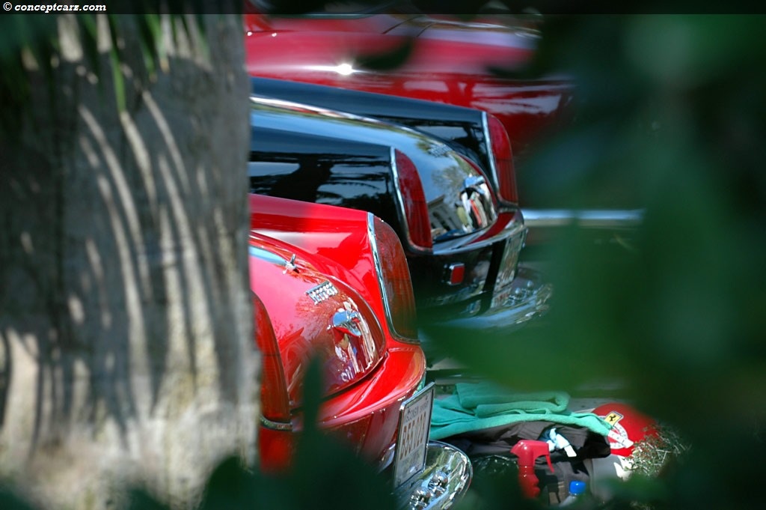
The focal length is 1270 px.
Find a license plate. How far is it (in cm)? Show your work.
Position in the image: (413, 435)
Edge pixels: (397, 486), (431, 383)
Size in the image = √((431 - 397)² + (486 - 383)²) = 108 px
Physical size ≈ 20.1 cm
Distance from the camera = focal length × physical size / size in the image = 1270 × 20.1 / 108 = 236.4 cm
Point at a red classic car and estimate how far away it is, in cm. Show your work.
Position in the image: (352, 344)
Edge pixels: (281, 199), (423, 505)
Size in the image = √((423 - 281)² + (505 - 199)²) = 337 px
Physical size ≈ 60.9 cm
Distance from the camera = focal length × physical size / size in the image = 1270 × 60.9 / 337 = 229.5 cm
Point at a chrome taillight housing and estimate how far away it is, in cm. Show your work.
Position in the image: (270, 371)
Edge pixels: (253, 293), (280, 427)
Size in the image = √((280 - 253)² + (427 - 293)²) = 137 px
Physical size ≈ 22.2 cm
Distance from the camera = focal length × physical size / size in the image = 1270 × 22.2 / 137 = 205.8 cm
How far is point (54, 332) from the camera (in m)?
1.580
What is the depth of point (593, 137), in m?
1.024
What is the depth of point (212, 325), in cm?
166.2
